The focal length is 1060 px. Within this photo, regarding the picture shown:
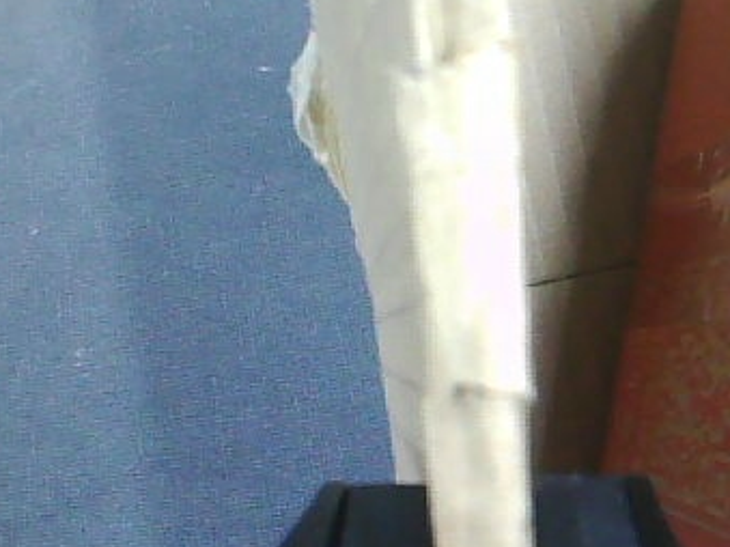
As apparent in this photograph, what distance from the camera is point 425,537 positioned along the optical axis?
9.8 cm

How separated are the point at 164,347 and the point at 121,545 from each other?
9.4cm

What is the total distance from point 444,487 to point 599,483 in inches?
0.92

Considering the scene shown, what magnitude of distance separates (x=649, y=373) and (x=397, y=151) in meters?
0.140

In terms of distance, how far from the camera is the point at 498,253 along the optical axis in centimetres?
8.3

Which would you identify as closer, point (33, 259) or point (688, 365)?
point (688, 365)

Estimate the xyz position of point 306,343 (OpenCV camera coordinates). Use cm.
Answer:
(-2.7, 3.3, 51.2)

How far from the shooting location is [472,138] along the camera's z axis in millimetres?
82

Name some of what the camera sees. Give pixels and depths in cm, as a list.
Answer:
- box wall [448, 97]: 8.2 cm

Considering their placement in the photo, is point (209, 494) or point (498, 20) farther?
point (209, 494)

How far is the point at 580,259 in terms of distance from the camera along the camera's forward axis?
9.58 inches

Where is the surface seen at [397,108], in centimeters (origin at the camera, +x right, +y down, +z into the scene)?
(0.3, -1.3, 8.6)

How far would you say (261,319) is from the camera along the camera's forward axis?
1.708 ft

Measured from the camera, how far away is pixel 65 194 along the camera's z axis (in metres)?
0.567

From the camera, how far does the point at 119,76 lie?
611 millimetres

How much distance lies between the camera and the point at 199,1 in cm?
63.8
